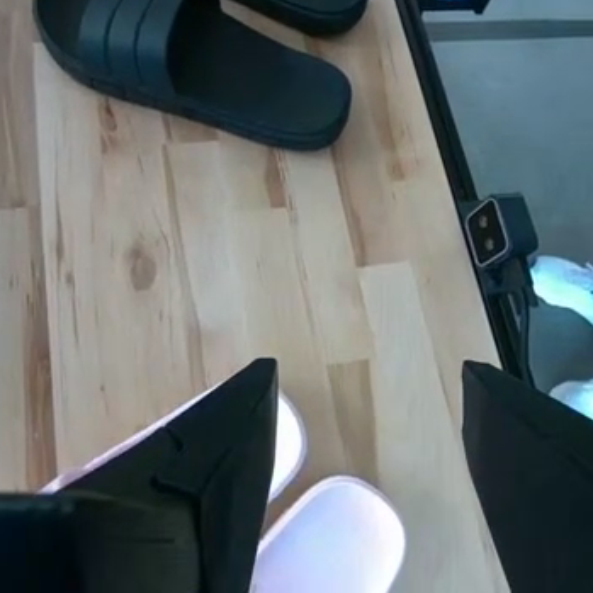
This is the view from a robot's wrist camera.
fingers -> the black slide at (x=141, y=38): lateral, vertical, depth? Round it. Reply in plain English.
The black slide at (x=141, y=38) is 6 inches to the left, 4 inches up and 13 inches forward.
